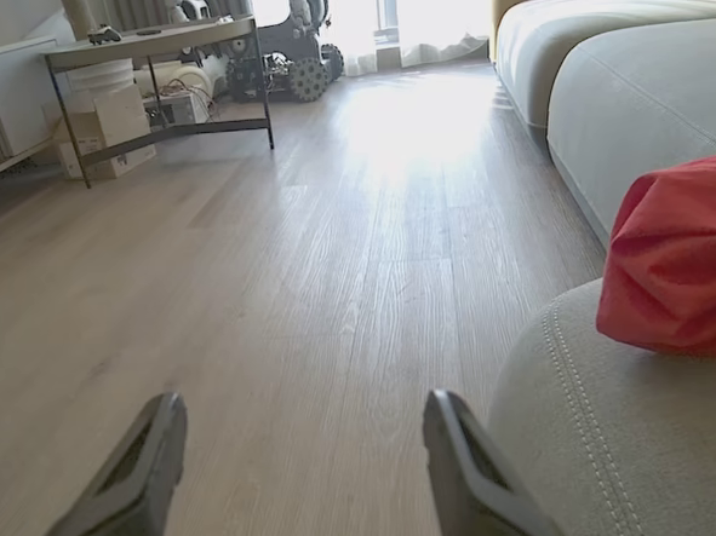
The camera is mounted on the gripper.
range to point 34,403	1.02 metres
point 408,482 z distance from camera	0.77 metres
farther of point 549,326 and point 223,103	Point 223,103
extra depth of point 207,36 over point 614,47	0.75 metres
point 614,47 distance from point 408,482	1.06 metres
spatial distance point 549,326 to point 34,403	0.93 metres
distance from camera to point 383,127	2.55 metres
